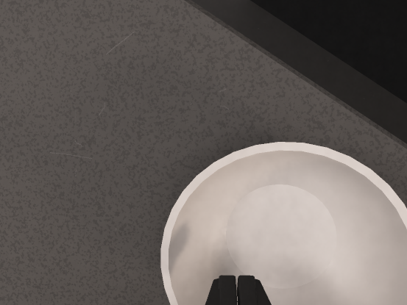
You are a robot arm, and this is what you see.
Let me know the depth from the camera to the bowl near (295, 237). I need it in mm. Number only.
156

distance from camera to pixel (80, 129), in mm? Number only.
169

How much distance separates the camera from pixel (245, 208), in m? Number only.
0.157

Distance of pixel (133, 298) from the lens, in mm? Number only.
177

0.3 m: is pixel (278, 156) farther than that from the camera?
No

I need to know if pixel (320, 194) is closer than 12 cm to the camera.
No

